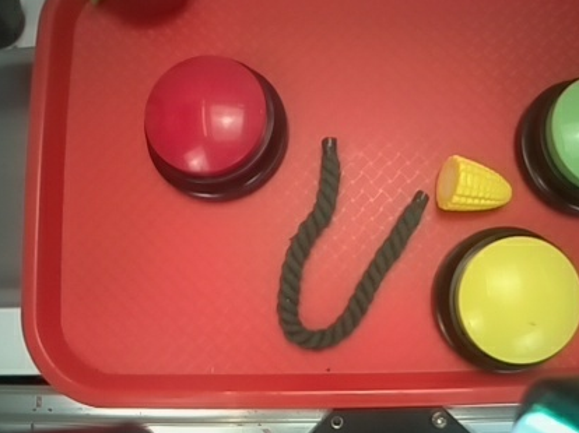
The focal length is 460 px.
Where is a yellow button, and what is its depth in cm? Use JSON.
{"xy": [519, 301], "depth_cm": 25.3}
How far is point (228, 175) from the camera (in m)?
0.266
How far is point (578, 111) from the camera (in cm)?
25.9
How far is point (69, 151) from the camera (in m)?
0.282
